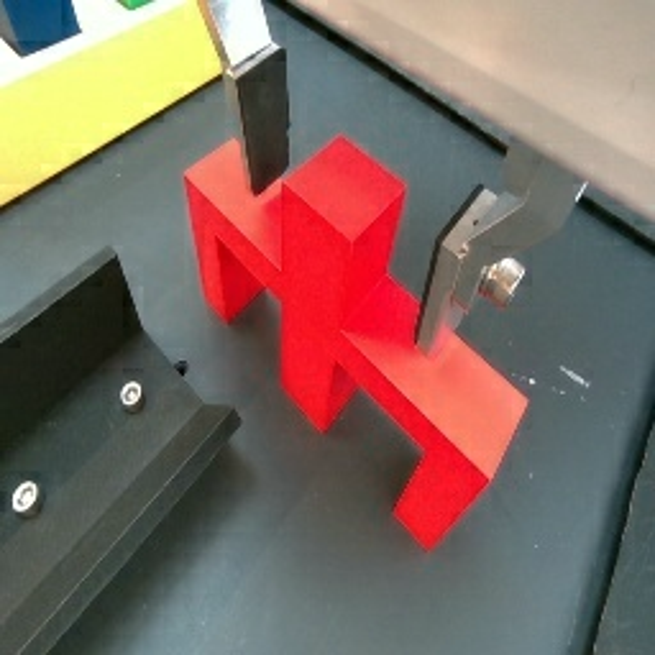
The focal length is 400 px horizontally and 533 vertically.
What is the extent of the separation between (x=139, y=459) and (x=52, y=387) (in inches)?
1.86

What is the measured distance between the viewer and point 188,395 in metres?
0.196

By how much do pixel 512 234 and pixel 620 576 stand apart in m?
0.144

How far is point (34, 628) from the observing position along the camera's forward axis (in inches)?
4.89

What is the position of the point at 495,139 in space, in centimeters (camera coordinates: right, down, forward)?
(14.2, -11.4, 32.2)

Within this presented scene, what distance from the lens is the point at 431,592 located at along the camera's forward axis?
171 millimetres

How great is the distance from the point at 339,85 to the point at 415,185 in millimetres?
111

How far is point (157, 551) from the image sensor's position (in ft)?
0.556

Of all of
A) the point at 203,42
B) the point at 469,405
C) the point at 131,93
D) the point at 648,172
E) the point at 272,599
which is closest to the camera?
the point at 648,172

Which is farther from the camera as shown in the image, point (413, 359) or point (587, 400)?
point (587, 400)

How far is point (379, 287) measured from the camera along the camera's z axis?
15.7 cm

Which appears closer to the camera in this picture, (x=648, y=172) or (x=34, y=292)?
(x=648, y=172)

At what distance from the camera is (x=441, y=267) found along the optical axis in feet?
0.403

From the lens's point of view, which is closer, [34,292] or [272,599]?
[272,599]

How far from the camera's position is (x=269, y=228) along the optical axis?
168mm

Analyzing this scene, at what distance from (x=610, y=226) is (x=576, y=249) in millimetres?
40

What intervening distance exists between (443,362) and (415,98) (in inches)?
10.46

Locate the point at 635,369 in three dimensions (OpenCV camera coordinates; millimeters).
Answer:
(188, 19, 236)

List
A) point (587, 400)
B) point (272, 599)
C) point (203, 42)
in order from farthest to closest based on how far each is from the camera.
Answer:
point (203, 42)
point (587, 400)
point (272, 599)

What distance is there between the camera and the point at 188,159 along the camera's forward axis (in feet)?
0.942

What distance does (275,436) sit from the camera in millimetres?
198

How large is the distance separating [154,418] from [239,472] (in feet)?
0.146

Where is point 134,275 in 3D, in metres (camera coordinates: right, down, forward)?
(-0.110, -0.023, 0.236)
